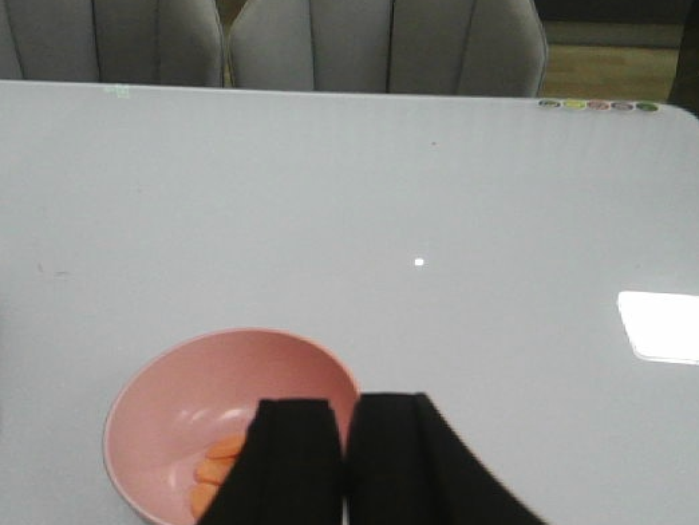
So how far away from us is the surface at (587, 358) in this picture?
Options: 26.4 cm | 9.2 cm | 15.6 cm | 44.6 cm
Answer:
44.6 cm
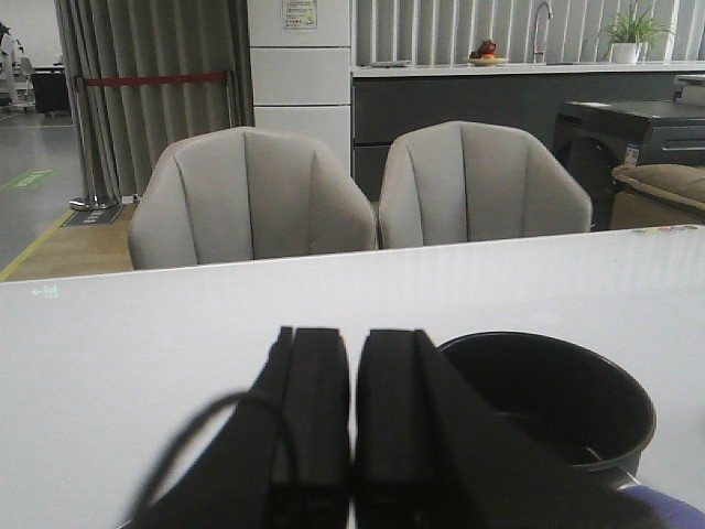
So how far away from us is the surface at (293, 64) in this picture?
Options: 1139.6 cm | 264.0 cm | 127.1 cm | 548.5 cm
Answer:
264.0 cm
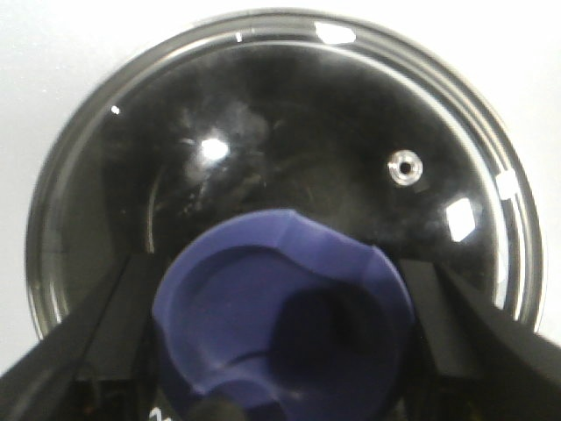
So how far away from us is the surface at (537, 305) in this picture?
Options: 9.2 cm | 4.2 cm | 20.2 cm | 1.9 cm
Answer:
20.2 cm
